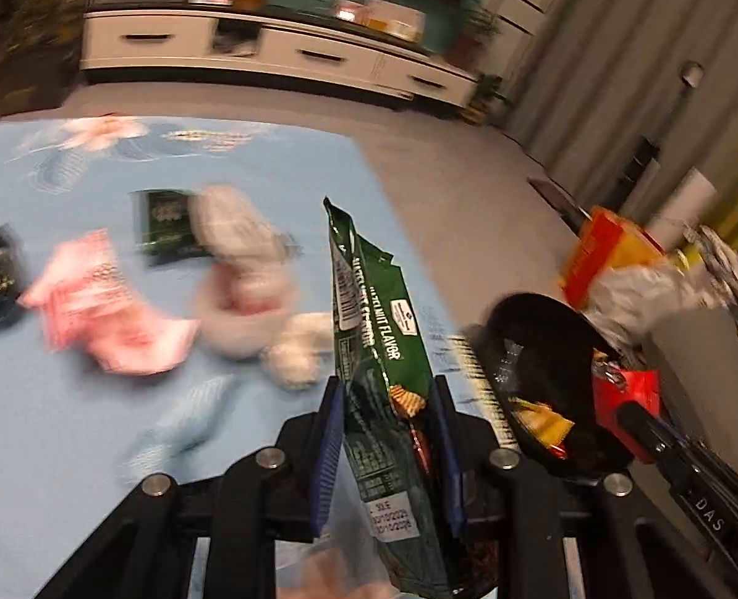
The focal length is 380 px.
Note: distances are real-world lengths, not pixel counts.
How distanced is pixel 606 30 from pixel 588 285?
177.4 centimetres

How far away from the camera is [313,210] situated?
0.379 meters

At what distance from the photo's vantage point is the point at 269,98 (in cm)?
154.2

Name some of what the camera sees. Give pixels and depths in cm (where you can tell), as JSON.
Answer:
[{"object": "pink wrapper", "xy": [96, 302], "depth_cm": 17.3}, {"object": "blue flowered table", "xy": [29, 421]}, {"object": "green snack bag", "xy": [377, 352], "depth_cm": 11.1}, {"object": "white plastic bag", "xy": [238, 265], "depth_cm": 21.0}, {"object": "bin", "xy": [530, 316], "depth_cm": 41.9}]

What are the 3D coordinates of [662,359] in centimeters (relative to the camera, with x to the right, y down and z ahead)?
(58.2, 12.4, 58.7)

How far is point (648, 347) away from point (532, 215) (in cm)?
113.4

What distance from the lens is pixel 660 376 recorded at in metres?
0.591

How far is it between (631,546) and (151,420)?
9.38 inches

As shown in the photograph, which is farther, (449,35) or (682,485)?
(449,35)

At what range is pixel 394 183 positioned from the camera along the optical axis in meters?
1.361

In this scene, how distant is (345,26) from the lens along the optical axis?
1504 millimetres

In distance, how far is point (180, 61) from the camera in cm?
129.7

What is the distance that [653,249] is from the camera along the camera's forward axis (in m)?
1.046

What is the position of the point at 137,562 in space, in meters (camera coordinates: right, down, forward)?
(-0.041, 0.046, 0.046)

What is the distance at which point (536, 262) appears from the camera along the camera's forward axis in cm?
134.9

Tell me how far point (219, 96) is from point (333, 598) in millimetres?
1767

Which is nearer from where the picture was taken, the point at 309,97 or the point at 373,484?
the point at 373,484

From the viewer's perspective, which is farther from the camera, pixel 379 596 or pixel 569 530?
pixel 379 596
